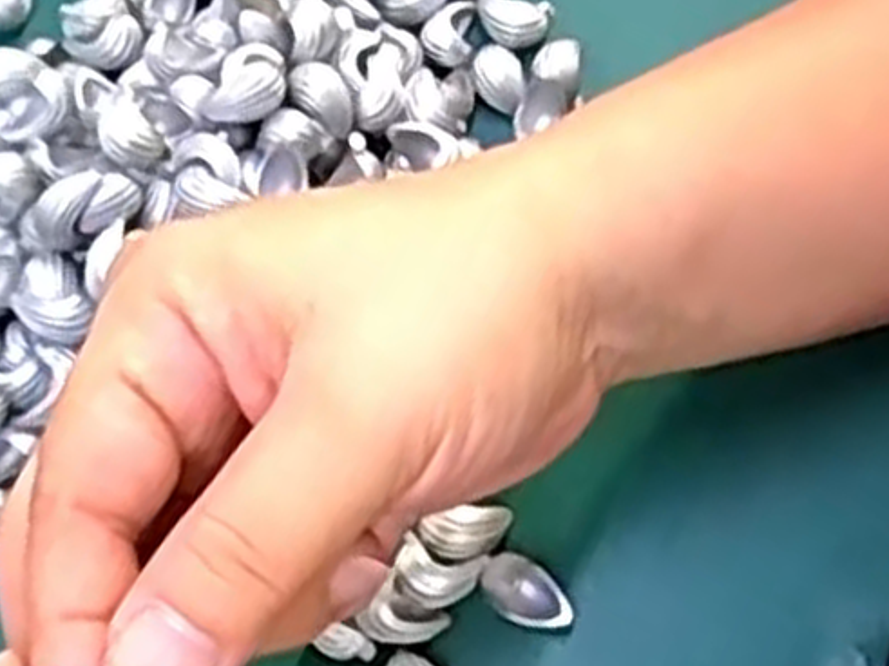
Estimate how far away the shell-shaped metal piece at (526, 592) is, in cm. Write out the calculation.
Edge pixels: (483, 569), (573, 623)
Actual size ≈ 2.2 cm
Size in the image = √((573 − 483)² + (623 − 569)²) = 105 px
Focal length ≈ 1410 px
Depth = focal length × actual size / size in the image = 1410 × 2.2 / 105 = 29.5 cm
